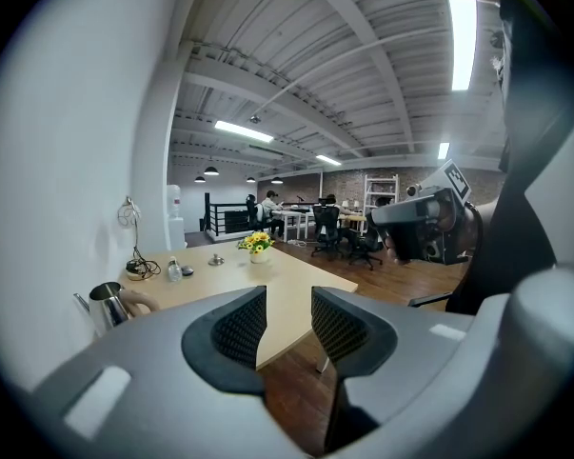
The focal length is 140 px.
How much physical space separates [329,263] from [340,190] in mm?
3555

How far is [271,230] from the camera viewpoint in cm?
397.3

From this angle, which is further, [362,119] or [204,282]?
[362,119]

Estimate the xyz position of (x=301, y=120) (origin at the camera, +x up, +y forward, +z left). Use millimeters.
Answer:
(1997, 2216, -266)

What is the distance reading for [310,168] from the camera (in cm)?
543.5

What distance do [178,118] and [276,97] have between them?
2429mm

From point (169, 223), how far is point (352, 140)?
4478mm

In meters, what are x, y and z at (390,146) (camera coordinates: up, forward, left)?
(2.527, 3.440, -3.217)

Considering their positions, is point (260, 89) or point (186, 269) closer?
point (186, 269)

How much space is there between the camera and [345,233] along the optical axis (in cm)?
265.9

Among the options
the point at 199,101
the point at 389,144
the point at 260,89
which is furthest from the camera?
the point at 389,144

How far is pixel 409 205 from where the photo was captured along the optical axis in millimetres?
139

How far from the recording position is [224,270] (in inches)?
28.29

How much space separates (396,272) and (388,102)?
2.958 m

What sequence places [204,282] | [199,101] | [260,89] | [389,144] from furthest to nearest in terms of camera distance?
[389,144]
[199,101]
[260,89]
[204,282]

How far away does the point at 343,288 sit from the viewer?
599 mm

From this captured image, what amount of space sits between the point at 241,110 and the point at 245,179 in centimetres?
351.8

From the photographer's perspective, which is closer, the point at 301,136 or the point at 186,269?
the point at 186,269

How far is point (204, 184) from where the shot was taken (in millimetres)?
5024

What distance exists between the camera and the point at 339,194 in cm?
518.8

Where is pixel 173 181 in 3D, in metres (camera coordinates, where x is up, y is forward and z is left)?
(1.772, 4.424, 4.305)

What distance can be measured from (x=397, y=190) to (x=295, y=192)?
367.7cm

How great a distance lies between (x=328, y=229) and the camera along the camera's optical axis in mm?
2587
